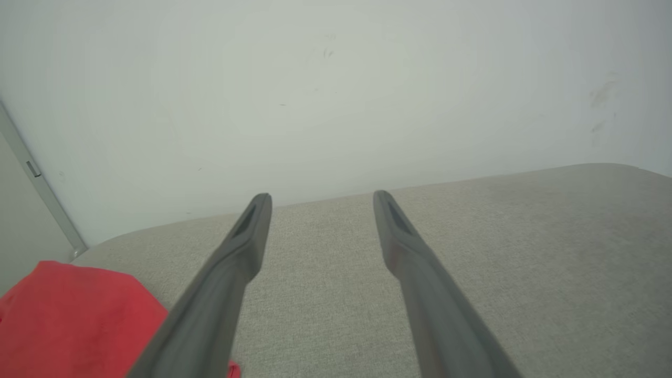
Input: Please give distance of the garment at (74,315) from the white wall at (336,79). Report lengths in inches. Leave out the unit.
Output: 20.7
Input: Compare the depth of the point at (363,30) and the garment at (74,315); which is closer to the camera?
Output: garment at (74,315)
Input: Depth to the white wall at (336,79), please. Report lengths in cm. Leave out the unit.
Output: 54.3
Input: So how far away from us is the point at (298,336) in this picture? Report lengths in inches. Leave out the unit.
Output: 8.9
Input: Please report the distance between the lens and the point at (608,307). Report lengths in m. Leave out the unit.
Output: 0.220
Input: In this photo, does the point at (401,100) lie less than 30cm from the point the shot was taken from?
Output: No.
